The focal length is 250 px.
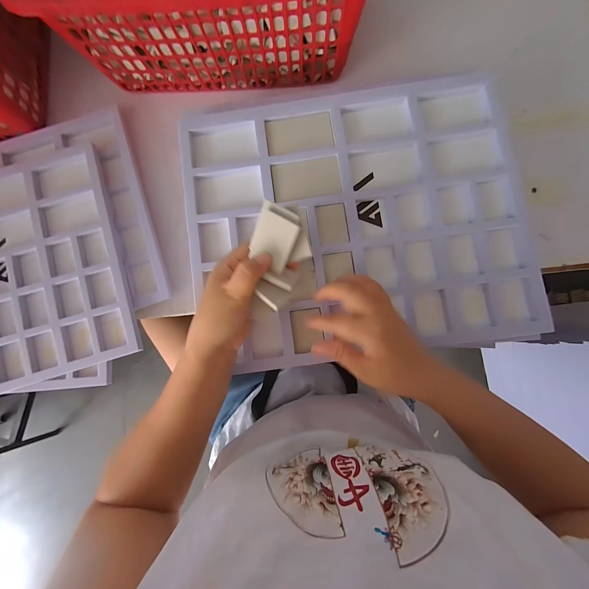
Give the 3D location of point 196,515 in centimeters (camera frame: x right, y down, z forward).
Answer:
(-7.3, 16.4, 18.7)

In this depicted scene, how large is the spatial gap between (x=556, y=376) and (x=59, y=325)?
1.164m

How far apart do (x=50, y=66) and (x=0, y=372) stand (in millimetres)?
538

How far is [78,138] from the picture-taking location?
0.444 m

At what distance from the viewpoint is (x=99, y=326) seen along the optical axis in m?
0.377

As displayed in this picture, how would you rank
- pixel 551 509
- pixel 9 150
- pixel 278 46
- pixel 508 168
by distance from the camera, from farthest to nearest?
pixel 9 150, pixel 278 46, pixel 508 168, pixel 551 509

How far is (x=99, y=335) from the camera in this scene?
1.225 feet

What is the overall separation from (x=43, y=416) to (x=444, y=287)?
1.548 m

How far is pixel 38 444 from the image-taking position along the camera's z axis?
134.5cm

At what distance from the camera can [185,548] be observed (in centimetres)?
16.6

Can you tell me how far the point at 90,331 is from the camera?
0.371m

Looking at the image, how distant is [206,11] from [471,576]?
1.881ft

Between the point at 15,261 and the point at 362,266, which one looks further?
the point at 15,261

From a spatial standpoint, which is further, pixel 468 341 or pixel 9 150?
pixel 9 150

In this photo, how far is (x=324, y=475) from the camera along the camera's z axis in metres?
0.204

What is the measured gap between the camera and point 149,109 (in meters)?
0.448

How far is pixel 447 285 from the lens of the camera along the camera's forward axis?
313mm

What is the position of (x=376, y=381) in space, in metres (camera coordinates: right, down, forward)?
(0.079, 0.083, 0.243)

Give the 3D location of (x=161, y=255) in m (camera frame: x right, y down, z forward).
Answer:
(-0.215, -0.063, 0.408)

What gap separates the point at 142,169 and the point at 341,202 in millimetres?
347

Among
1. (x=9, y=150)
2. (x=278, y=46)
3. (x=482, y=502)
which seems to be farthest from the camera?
(x=9, y=150)

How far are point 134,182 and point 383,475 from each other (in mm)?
518
